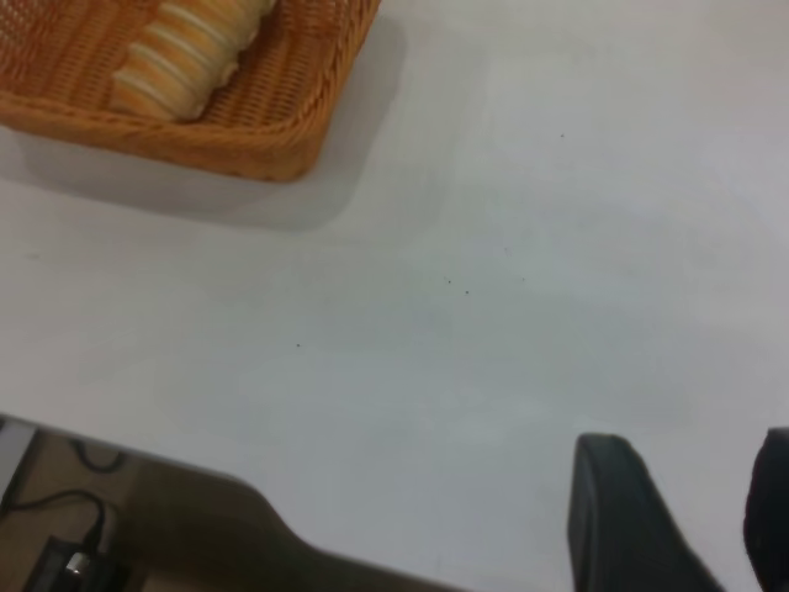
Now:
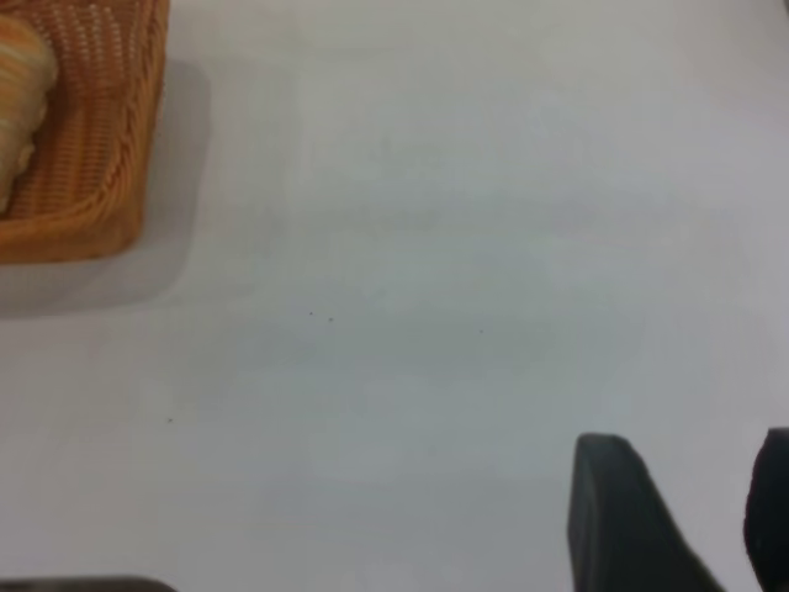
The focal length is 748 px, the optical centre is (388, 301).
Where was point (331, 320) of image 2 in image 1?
[468, 292]
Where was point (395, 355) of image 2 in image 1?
[522, 342]
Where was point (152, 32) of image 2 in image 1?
out of view
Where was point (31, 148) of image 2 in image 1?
[235, 66]
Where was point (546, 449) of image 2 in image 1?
[653, 473]
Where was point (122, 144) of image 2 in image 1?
[324, 80]
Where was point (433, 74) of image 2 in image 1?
[628, 79]
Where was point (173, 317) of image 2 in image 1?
[323, 252]
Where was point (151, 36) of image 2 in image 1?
out of view
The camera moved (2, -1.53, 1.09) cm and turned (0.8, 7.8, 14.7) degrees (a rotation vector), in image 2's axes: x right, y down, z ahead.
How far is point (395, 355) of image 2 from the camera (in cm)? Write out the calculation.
In image 1: (522, 342)
Lens distortion: small
With the camera's turn undone = (522, 342) rotated by (-0.8, -7.8, -14.7) degrees = (427, 330)
Shift in x = 427 − 395 = 32 px
Pixels from centre = 427 − 388 = 39 px
Depth = (focal length × move right − pixels from centre × move ahead) / shift = (748 × 2 − 39 × 1.09) / 32 = (1496 − 42.51) / 32 = 1453.49 / 32 = 45.4 cm
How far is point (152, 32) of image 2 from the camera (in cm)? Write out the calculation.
In image 1: out of view, so can't triangulate
Depth by eye ≈ 44.9 cm
